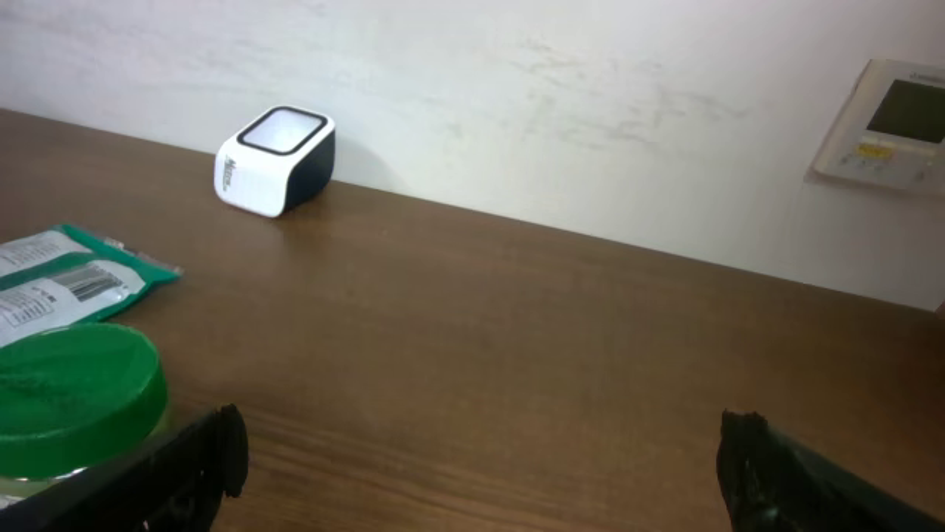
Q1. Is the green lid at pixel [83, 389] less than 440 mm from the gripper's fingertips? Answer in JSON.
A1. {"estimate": true}

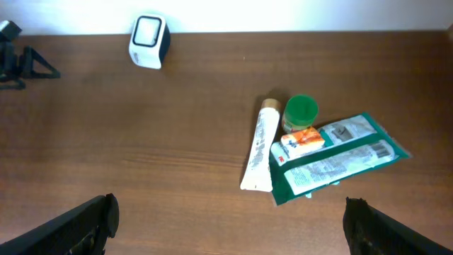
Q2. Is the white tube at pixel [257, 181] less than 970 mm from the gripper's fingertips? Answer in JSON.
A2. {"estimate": true}

